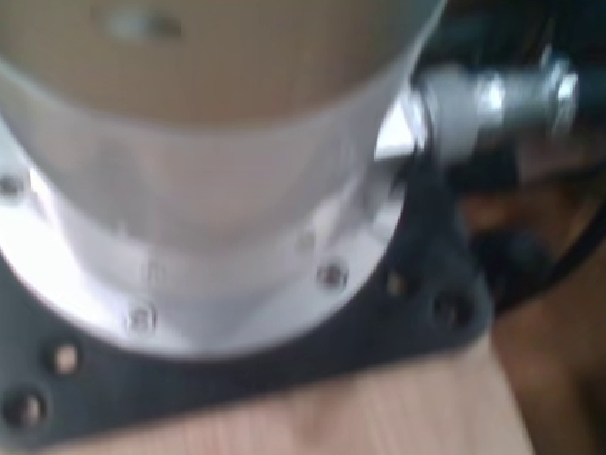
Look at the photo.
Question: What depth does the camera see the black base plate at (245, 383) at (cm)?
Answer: 23 cm

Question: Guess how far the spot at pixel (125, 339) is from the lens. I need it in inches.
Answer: 9 in

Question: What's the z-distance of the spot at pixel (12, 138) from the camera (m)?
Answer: 0.24 m

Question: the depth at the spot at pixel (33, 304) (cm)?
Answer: 23 cm

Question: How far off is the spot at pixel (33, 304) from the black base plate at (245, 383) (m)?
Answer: 0.06 m

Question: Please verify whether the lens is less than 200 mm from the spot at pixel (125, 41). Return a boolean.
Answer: True

